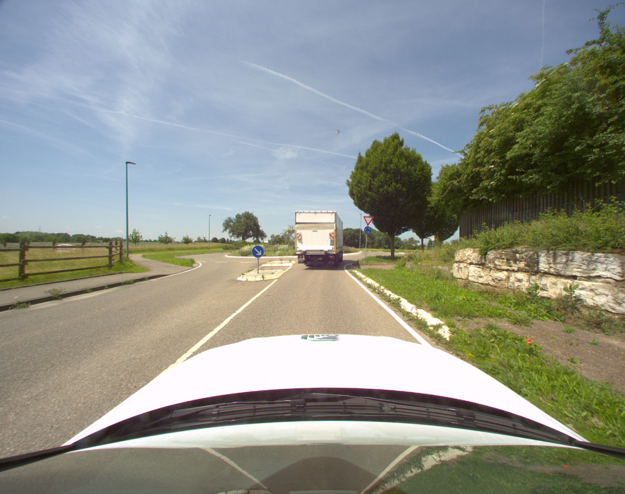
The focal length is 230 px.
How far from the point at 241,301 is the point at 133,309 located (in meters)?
2.53

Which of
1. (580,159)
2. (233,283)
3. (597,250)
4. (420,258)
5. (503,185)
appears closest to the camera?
(597,250)

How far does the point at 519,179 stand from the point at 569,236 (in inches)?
121

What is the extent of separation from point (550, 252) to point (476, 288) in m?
2.17

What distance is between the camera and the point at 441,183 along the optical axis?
10098 mm

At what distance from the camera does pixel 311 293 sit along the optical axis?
7184 millimetres

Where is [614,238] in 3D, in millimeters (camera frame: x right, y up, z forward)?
(5183, 114, 4066)

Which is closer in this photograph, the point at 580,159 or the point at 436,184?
the point at 580,159

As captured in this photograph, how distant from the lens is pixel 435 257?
1032 cm

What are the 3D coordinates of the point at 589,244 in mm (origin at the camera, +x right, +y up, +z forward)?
(4918, 23, 4218)

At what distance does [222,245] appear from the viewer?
67.5 m

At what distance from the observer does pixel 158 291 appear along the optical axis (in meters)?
8.10

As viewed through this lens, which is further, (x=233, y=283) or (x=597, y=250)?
(x=233, y=283)

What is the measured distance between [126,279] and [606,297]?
48.3ft

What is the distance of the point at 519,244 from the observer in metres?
5.64

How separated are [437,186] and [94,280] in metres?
15.2

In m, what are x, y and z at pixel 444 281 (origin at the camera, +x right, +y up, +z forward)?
(4.35, -1.22, 8.00)

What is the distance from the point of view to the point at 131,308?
5811mm

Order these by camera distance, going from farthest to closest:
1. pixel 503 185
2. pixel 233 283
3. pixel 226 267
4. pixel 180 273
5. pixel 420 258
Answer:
pixel 226 267
pixel 180 273
pixel 420 258
pixel 233 283
pixel 503 185

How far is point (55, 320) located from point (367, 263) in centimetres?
1624

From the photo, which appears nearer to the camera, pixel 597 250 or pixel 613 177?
pixel 597 250

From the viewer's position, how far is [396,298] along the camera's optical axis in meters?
5.74

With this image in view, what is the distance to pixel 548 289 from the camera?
488 centimetres
